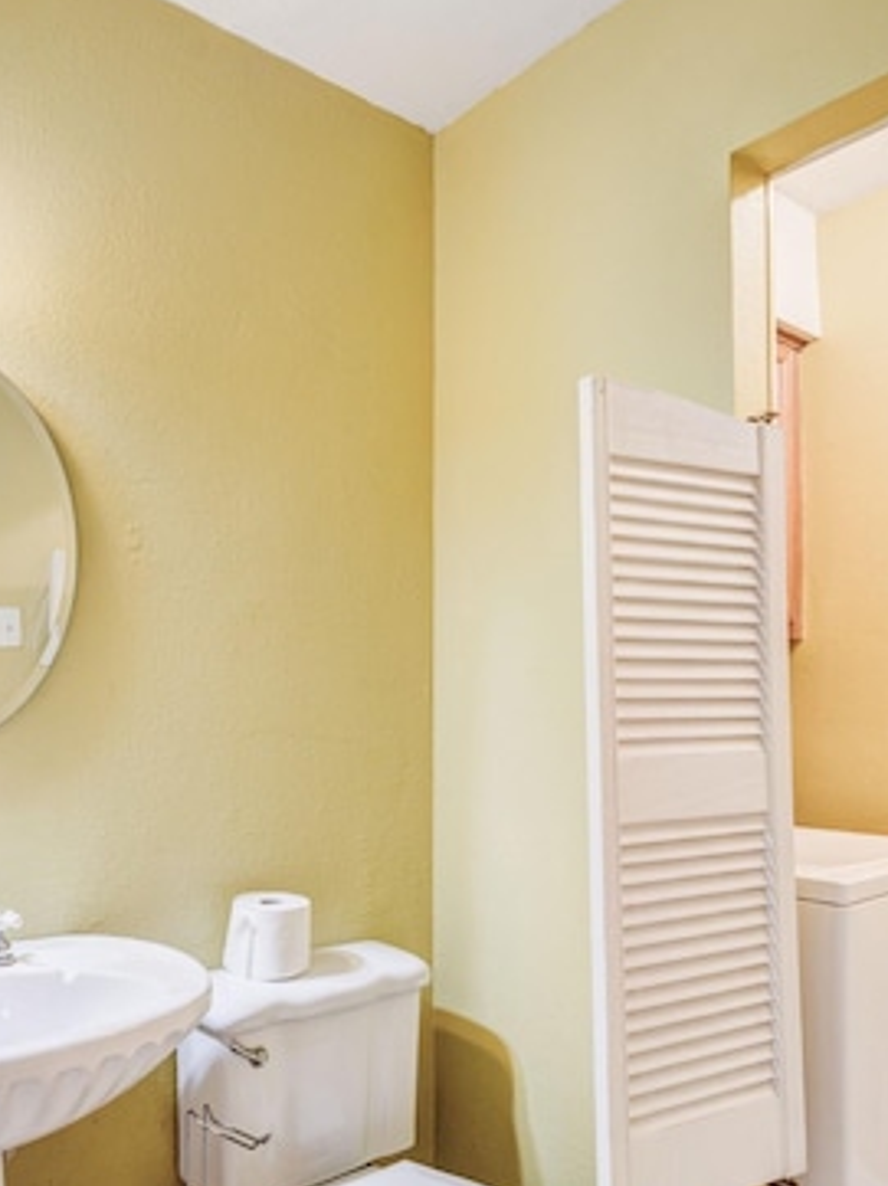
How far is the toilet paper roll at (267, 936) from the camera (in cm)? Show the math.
Endpoints: (267, 891), (267, 982)
Physical size ≈ 16.1 cm
Apparent size = 982 − 891 = 91 px
Focal length ≈ 930 px
Distance from the camera = focal length × physical size ÷ apparent size = 930 × 16.1 ÷ 91 = 164.5 cm
